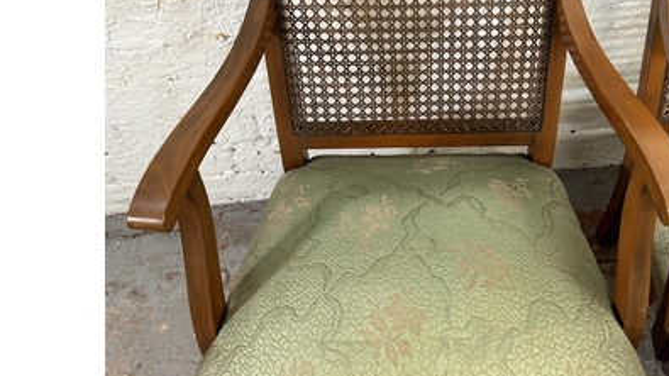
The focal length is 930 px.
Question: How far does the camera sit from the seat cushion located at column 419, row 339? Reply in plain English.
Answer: The seat cushion located at column 419, row 339 has a depth from the camera of 1061 millimetres.

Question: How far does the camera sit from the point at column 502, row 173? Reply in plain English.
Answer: The point at column 502, row 173 has a depth from the camera of 1269 millimetres.

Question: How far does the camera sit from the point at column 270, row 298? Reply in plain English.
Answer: The point at column 270, row 298 has a depth from the camera of 1101 millimetres.

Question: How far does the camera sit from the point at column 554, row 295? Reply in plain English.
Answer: The point at column 554, row 295 has a depth from the camera of 1101 millimetres.

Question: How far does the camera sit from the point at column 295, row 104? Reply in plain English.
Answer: The point at column 295, row 104 has a depth from the camera of 1276 millimetres.

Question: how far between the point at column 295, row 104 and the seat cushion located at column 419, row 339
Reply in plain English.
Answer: The point at column 295, row 104 and the seat cushion located at column 419, row 339 sit about 386 millimetres from each other.

